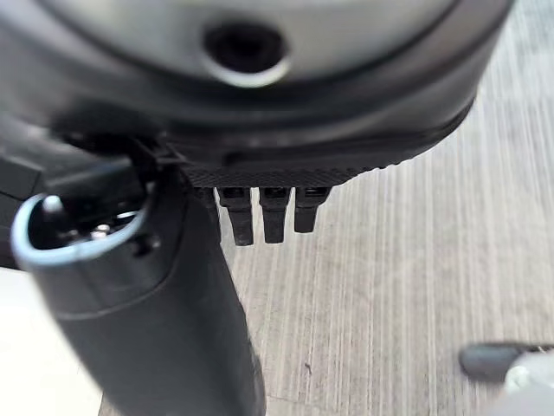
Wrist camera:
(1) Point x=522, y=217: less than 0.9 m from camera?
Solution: yes
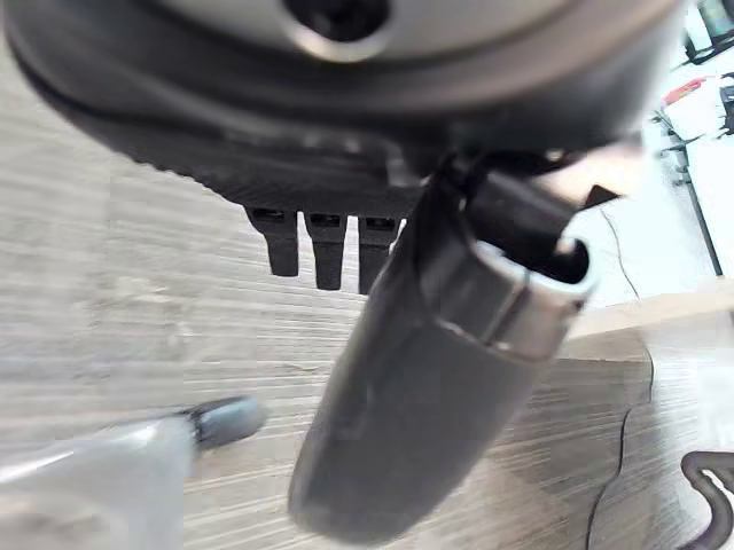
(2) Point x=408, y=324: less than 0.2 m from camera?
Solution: yes
